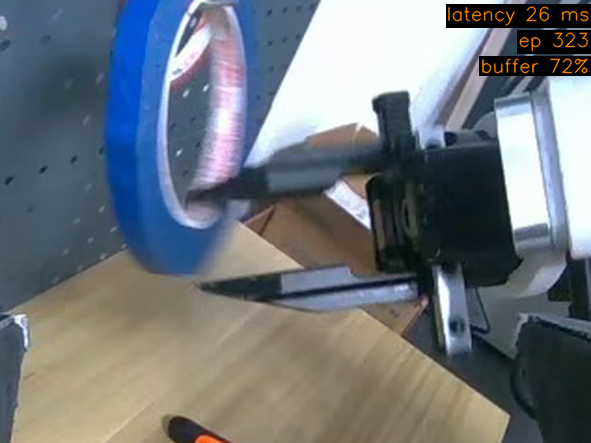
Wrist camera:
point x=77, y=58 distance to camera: 0.342 metres
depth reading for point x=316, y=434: 0.446 metres
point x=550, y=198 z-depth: 0.238 metres
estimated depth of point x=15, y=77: 0.310 metres
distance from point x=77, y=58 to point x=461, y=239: 0.199 metres
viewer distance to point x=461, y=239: 0.259 metres
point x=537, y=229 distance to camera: 0.240 metres
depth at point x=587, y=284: 0.280 metres
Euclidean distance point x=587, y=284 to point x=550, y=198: 0.059 metres
